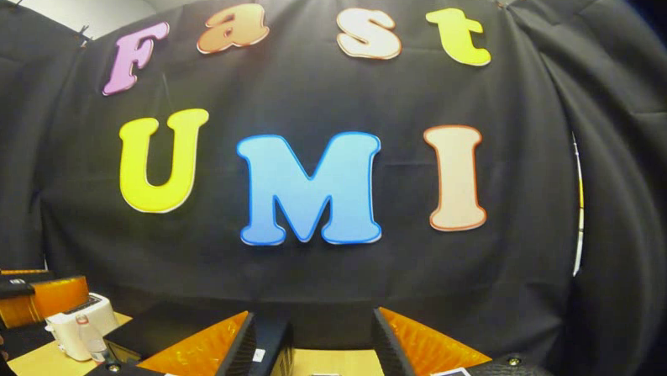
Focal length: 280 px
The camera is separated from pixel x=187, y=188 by 0.584 meters.
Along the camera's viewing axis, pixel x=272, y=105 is 0.599 meters out.
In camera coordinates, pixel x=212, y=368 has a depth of 0.073 meters.
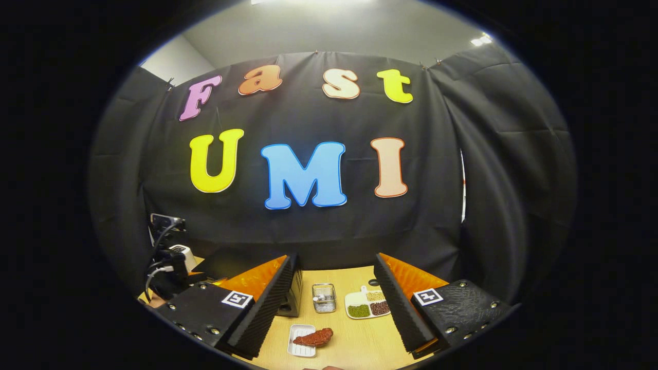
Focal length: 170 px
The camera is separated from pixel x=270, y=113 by 0.580 meters.
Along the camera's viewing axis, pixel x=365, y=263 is 0.673 meters out.
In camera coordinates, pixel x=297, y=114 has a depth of 0.593 meters.
